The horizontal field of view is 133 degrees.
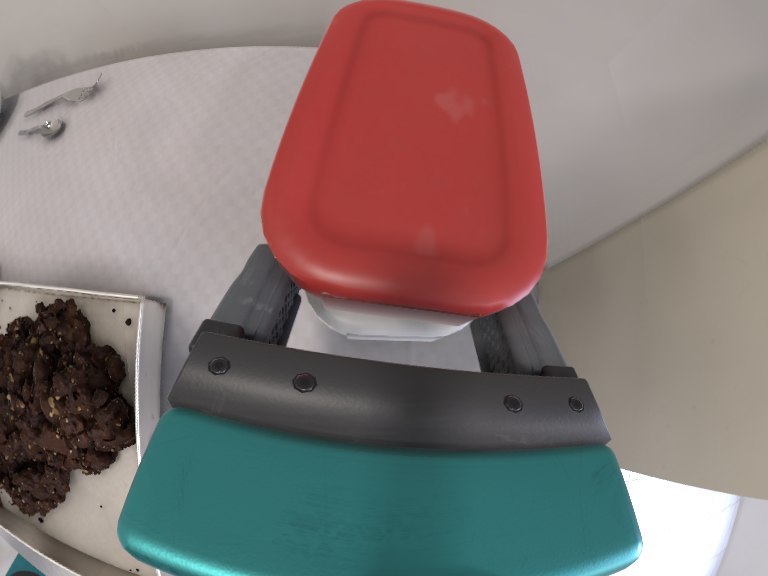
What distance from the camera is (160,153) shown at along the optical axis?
0.242 meters

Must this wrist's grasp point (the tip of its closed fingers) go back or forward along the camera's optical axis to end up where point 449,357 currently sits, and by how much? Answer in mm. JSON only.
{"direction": "forward", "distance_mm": 78}

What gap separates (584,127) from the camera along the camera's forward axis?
0.411 m

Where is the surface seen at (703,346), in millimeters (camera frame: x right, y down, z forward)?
(588, 108, 401)

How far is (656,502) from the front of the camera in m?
0.930

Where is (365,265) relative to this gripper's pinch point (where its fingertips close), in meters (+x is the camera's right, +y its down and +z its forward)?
(-0.009, 0.008, -0.059)

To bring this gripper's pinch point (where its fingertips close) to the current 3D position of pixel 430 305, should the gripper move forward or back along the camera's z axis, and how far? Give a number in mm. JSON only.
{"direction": "back", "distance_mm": 58}

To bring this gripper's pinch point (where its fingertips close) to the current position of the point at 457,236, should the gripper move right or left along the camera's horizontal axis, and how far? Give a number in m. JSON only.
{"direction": "right", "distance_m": 0.020}

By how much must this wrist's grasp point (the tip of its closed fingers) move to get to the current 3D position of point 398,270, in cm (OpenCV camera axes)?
(0.0, 1.0, -5.8)

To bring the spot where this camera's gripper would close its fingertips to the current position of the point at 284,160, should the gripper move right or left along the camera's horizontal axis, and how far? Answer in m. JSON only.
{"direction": "left", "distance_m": 0.037}

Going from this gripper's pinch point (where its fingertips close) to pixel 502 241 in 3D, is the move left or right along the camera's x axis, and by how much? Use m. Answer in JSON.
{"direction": "right", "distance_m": 0.036}

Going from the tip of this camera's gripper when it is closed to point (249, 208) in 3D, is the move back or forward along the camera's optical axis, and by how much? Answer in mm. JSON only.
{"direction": "forward", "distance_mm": 87}

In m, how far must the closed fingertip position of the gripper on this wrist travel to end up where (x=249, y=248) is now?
0.132

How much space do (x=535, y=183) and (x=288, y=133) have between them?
0.090 metres

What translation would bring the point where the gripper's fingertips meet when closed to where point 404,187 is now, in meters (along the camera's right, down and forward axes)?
(0.003, -0.019, -0.046)

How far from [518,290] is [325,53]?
12.2 centimetres

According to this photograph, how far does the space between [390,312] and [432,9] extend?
0.535ft

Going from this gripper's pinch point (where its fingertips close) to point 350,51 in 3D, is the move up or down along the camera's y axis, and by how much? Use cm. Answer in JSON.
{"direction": "up", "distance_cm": 9.0}

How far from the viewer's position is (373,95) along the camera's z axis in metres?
0.116

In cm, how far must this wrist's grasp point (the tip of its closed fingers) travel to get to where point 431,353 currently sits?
10.3
